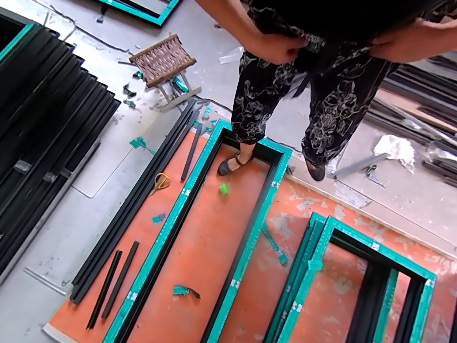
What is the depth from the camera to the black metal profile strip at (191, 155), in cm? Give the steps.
Edges: (201, 123), (182, 181)
True size across the view ≈ 40.1 cm
Size in pixels = √((201 − 182)² + (181 − 123)²) = 61 px
Focal length ≈ 200 px
Distance from the camera = focal length × true size ÷ size in pixels = 200 × 40.1 ÷ 61 = 131.5 cm
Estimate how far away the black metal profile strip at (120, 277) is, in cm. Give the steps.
Edges: (137, 241), (103, 319)
True size across the view ≈ 46.8 cm
Size in pixels = √((137 − 103)² + (319 − 241)²) = 85 px
Distance from the camera = focal length × true size ÷ size in pixels = 200 × 46.8 ÷ 85 = 110.1 cm
